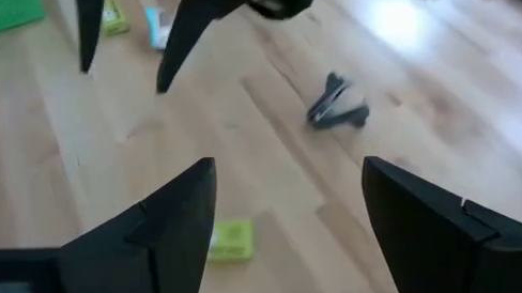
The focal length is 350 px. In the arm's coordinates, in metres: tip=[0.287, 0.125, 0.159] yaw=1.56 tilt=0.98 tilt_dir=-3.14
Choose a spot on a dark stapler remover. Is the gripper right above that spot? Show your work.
Dark stapler remover: pixel (322, 117)
Where the gripper would land: (283, 284)
Gap right in the picture ≈ 0.040 m
Gap up in the picture ≈ 0.142 m
Picture right, in the arm's axes = (cos(yaw), sin(yaw)) = (cos(1.56), sin(1.56)) = (0.011, 1.000)
Picture up, in the arm's axes = (-sin(yaw), cos(yaw)) = (-1.000, 0.011)
Move = gap right × picture right + gap up × picture up = 0.040 × (0.011, 1.000) + 0.142 × (-1.000, 0.011) = (-0.142, 0.042) m
New position = tip + move = (0.287, 0.125) + (-0.142, 0.042) = (0.145, 0.167) m
Distance to move = √((-0.142)² + 0.042²) = 0.148 m
Lined up (within 0.02 m)? 0.148 ≥ 0.02, so no
